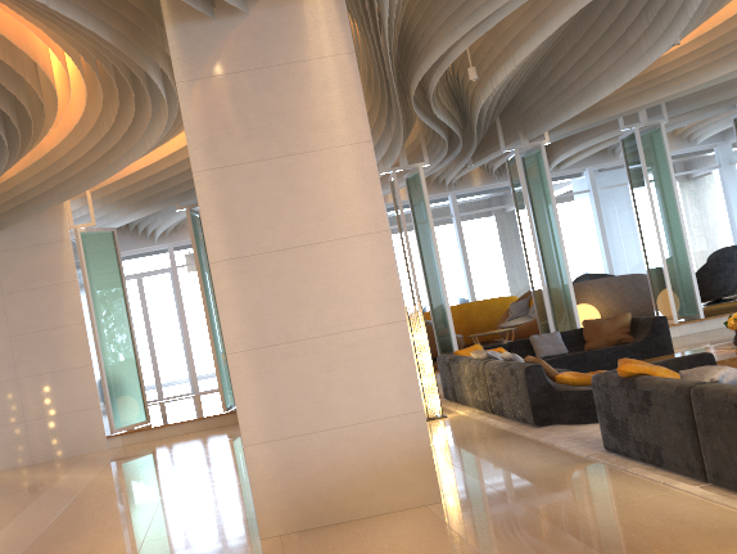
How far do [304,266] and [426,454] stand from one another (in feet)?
4.97

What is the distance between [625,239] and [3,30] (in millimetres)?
19455

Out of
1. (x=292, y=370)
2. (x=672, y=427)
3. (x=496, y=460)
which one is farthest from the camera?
(x=496, y=460)

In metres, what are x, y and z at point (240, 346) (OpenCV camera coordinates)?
(-0.86, 0.47, 7.64)

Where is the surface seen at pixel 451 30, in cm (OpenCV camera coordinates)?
(71, -212, 980)

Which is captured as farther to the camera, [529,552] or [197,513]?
[197,513]

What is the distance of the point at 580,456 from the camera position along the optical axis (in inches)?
337

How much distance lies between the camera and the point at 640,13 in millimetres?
12008

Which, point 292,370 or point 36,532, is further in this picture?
point 36,532

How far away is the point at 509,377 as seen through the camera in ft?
36.2

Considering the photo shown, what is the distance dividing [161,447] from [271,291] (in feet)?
28.3

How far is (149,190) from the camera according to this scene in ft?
56.7

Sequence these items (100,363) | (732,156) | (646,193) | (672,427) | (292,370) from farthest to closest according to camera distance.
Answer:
(732,156), (646,193), (100,363), (292,370), (672,427)

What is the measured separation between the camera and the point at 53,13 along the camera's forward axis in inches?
295

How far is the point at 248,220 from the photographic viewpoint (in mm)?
7681

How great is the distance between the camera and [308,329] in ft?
25.2

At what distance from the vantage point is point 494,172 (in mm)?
23867

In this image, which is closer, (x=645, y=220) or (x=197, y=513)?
(x=197, y=513)

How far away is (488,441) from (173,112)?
14.5 feet

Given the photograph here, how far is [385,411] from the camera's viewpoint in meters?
7.73

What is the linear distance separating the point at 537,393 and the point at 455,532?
154 inches

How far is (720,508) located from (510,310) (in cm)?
1563

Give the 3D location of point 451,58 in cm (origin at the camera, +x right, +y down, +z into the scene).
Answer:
(78, -207, 1080)
